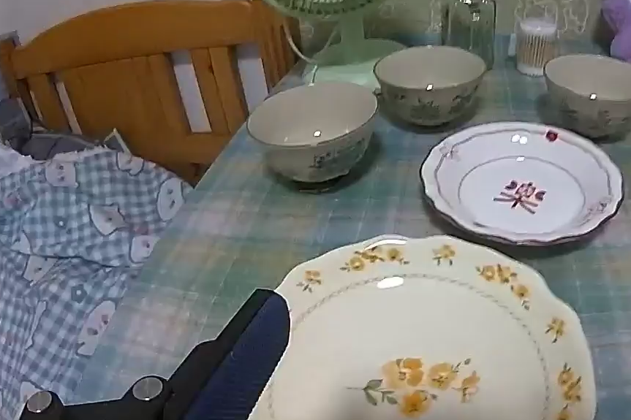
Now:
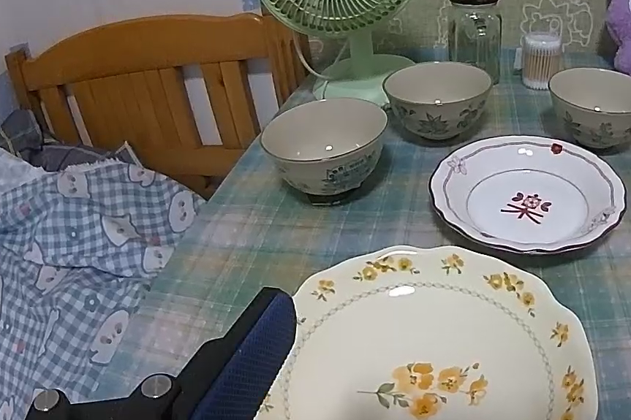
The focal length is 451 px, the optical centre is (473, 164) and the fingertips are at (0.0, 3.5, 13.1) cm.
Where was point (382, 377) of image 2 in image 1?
[371, 372]
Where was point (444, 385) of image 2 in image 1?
[435, 381]
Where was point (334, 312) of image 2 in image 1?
[320, 304]
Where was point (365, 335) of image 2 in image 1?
[352, 328]
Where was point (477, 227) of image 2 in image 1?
[469, 216]
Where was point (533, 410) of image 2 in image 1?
[528, 408]
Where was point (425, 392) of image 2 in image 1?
[415, 389]
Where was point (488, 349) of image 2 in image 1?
[480, 344]
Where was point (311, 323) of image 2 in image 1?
[296, 316]
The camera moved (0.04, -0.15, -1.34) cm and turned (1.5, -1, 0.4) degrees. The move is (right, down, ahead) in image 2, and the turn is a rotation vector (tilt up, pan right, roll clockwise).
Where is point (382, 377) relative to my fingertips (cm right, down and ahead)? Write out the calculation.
Match in image 1: (371, 372)
Lens distortion: too large to triangulate
Depth ≈ 26.7 cm
Right of the camera ≈ -5.9 cm
Down from the camera ≈ 13.9 cm
Offset = (right, down, depth) − fingertips = (-5.9, 13.9, 26.7) − (0.0, 3.5, 13.1) = (-5.9, 10.4, 13.6) cm
Is that point where the fingertips would close? no
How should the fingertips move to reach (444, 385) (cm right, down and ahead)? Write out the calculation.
Match in image 1: (435, 381)
Lens distortion: too large to triangulate
Depth ≈ 26.3 cm
Right of the camera ≈ -1.8 cm
Down from the camera ≈ 14.1 cm
Offset = (right, down, depth) − fingertips = (-1.8, 14.1, 26.3) − (0.0, 3.5, 13.1) = (-1.8, 10.6, 13.2) cm
Is that point where the fingertips would close? no
